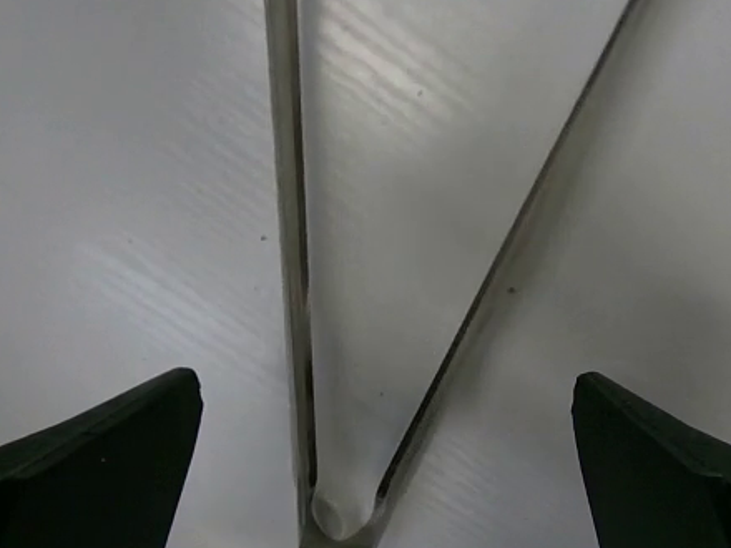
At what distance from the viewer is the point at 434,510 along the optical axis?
0.196 m

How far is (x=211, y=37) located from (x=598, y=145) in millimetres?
107

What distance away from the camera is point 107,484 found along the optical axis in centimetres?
10.7

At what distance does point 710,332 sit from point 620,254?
0.112 feet

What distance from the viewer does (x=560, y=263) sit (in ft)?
0.581

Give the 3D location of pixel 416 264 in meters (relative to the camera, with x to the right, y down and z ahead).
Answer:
(0.014, -0.002, 0.183)

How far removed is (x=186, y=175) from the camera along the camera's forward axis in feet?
0.613

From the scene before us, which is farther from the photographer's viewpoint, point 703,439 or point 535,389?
point 535,389

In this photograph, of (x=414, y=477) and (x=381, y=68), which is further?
(x=414, y=477)

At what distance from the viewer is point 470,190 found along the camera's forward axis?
0.580 ft

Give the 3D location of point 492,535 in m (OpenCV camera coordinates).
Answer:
(0.039, 0.081, 0.195)

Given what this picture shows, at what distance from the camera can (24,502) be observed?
0.084 metres

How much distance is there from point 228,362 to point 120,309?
35mm

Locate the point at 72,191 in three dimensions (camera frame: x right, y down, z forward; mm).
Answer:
(-83, -23, 192)

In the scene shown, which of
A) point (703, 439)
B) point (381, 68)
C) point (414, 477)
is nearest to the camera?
point (703, 439)

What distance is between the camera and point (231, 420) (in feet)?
0.654

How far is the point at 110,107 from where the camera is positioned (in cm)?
18.6

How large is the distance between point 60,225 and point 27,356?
0.142ft

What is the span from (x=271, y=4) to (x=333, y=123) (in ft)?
0.112

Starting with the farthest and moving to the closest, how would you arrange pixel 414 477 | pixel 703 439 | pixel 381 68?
pixel 414 477, pixel 381 68, pixel 703 439

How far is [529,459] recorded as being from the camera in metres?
0.189

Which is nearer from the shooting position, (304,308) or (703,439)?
(703,439)

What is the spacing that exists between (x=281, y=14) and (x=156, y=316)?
92mm
